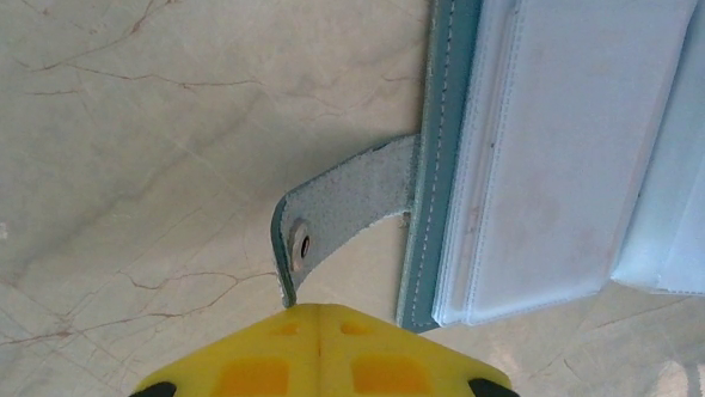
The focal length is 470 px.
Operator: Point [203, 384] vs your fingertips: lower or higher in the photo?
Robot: Lower
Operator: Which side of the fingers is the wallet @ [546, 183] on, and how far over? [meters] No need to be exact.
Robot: 0.06 meters to the right
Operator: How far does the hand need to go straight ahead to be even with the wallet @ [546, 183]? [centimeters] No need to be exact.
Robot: Approx. 4 centimeters
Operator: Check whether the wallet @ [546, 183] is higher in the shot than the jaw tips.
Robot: Yes
